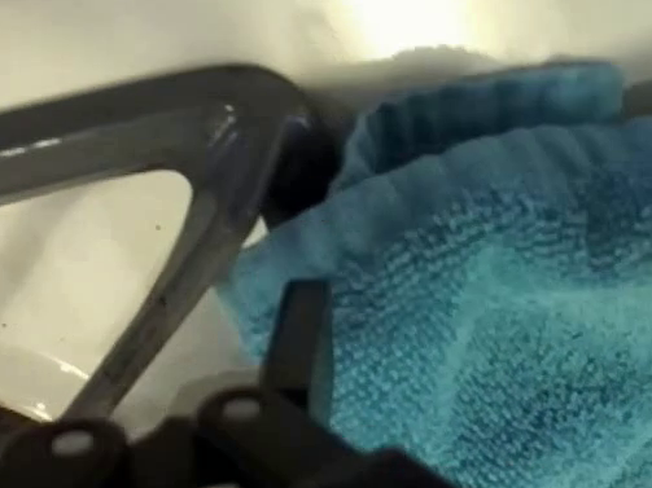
(1) Point (60, 376) or point (478, 100), farther from camera?
Solution: Point (60, 376).
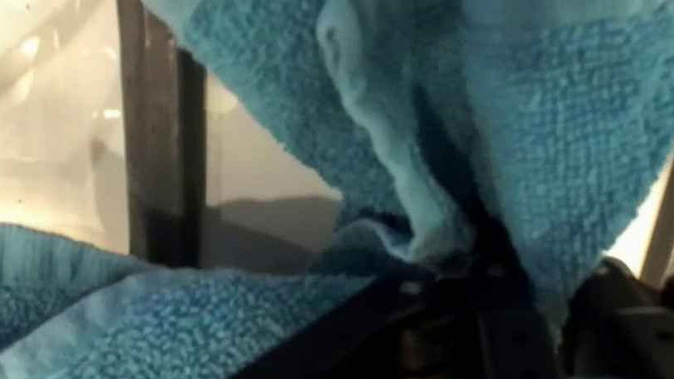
(2) Point (17, 281) or point (508, 210), farther from camera?
Solution: Point (17, 281).
